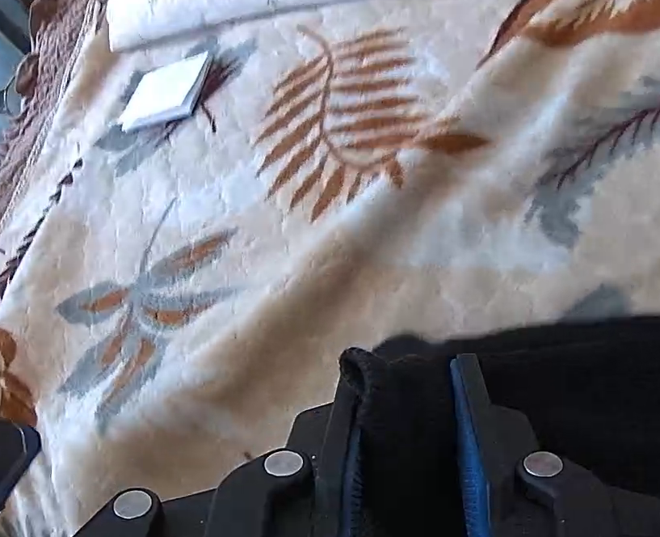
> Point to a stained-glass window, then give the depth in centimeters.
Not in view
> What is the Euclidean distance between the spot at pixel x=195, y=442 and the leaf-patterned blanket seen at x=411, y=181?
16.7 centimetres
> Give the 3D distance separating the spot at pixel x=192, y=231 and the spot at pixel x=139, y=387.
11.0 centimetres
